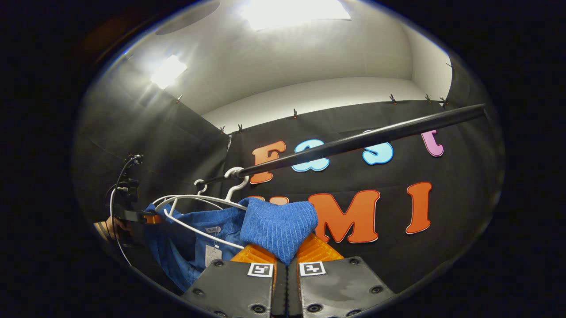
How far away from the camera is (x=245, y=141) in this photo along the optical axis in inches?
43.88

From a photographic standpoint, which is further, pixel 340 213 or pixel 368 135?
pixel 340 213

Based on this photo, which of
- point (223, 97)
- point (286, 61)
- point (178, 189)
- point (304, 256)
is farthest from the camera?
point (223, 97)

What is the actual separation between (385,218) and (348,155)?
417 mm

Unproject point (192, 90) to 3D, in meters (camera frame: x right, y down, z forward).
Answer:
(-1.484, -1.320, 1.618)

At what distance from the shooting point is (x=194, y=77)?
4.617 feet

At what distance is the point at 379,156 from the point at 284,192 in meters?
0.560

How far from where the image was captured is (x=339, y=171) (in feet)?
2.236

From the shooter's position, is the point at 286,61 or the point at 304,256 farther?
the point at 286,61

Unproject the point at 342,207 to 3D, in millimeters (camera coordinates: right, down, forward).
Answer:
(274, 239, 588)

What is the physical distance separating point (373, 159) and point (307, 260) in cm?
71.1

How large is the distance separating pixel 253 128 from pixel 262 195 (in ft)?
2.220

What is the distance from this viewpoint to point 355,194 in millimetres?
588

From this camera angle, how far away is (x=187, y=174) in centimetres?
80.1

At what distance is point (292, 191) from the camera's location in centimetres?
74.2

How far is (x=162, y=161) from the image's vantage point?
68.0cm

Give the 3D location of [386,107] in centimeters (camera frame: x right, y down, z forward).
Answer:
(71.9, -43.8, 72.4)

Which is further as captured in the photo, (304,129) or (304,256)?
(304,129)

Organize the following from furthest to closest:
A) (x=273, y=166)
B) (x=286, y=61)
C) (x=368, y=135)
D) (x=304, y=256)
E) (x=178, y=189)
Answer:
(x=286, y=61) → (x=178, y=189) → (x=273, y=166) → (x=368, y=135) → (x=304, y=256)

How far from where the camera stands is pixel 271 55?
1249mm

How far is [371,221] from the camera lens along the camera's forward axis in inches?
19.43

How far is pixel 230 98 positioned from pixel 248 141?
4.531 ft

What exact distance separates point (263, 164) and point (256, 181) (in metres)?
0.657
